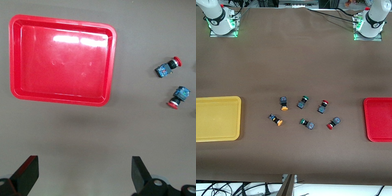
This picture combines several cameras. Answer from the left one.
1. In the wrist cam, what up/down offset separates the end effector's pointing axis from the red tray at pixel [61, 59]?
Up by 163 mm.
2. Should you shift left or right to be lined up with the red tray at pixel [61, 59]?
Left.
